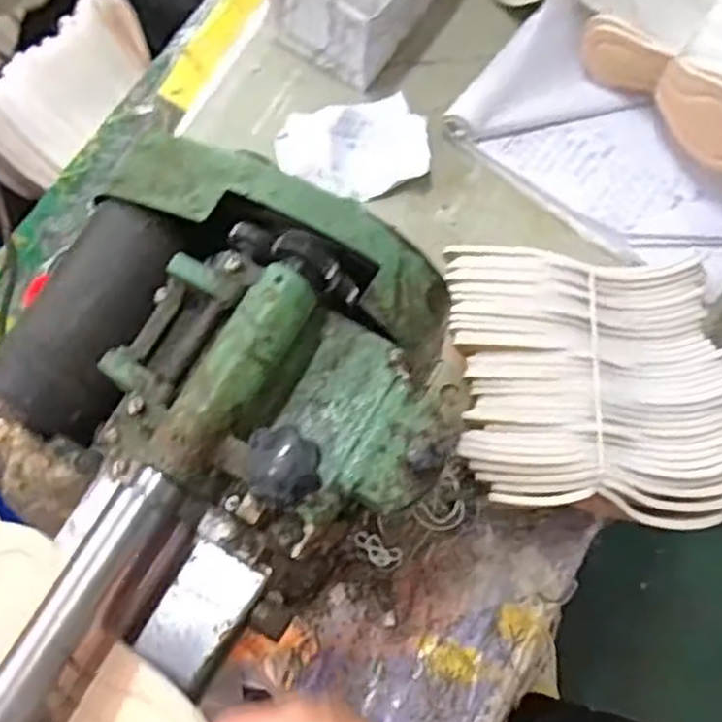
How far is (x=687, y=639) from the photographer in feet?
4.067

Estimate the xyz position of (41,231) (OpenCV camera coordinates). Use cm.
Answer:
(-30.5, -11.5, 75.6)

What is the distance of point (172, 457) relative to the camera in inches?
15.69

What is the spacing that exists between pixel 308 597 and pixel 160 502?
259 millimetres

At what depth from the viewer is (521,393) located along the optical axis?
2.041 feet

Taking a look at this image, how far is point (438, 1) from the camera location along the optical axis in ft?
2.922

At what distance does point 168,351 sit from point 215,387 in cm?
5.7

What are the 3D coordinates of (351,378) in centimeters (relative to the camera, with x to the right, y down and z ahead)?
(-0.6, 1.5, 46.7)

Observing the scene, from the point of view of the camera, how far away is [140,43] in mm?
990

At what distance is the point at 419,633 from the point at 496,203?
414mm

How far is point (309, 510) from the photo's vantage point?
394 mm

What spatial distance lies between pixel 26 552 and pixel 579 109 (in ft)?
2.142

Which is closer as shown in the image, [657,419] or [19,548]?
[19,548]

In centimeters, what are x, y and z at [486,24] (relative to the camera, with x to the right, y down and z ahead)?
(13.0, -33.8, 87.1)

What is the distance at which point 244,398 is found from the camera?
0.420 m

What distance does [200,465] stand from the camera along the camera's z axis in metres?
0.407

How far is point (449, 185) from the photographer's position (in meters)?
0.780

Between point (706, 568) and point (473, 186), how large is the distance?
879 millimetres

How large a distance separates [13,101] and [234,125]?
0.311 m

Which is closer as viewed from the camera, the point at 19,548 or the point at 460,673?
the point at 19,548
